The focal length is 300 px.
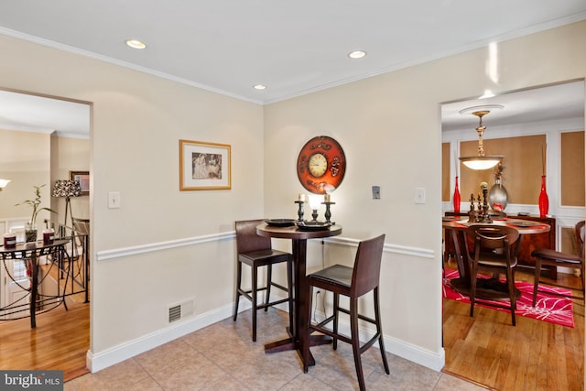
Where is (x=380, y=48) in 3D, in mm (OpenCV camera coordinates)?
(618, -1036, 2156)

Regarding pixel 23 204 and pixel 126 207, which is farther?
pixel 23 204

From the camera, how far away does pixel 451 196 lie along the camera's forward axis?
18.6 feet

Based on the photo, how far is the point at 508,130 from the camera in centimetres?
501

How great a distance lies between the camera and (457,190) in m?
5.47

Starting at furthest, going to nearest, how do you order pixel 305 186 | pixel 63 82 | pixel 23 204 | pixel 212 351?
pixel 23 204 > pixel 305 186 > pixel 212 351 > pixel 63 82

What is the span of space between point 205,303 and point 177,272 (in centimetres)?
47

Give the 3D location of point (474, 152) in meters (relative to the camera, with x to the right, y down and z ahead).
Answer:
(3.21, -0.76, 5.39)

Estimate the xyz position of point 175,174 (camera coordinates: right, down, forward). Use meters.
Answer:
(-1.06, -0.19, 2.75)

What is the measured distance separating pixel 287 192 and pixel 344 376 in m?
1.79

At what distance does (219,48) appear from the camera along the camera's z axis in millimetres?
2162

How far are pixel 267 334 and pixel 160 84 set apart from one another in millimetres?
2425

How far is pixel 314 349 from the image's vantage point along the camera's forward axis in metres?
2.57

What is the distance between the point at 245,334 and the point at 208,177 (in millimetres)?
1536

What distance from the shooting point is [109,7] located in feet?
5.40

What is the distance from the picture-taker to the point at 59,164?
213 inches

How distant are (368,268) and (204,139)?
6.36ft

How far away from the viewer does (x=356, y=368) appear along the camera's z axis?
2014 millimetres

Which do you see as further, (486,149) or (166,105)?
(486,149)

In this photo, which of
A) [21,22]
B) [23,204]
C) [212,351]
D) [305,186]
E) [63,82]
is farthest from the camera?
[23,204]

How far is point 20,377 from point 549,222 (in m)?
6.20

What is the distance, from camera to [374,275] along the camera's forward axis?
2.21 meters
